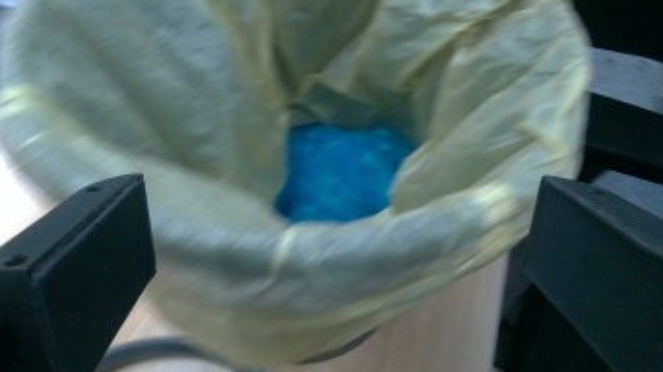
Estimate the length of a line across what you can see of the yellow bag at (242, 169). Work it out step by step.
Real size ≈ 21.1 cm
Edges: (22, 169), (574, 169)
Size in pixels = 574 − 22 = 552 px
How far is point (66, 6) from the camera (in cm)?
20.1
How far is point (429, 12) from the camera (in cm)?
25.6
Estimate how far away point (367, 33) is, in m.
0.287
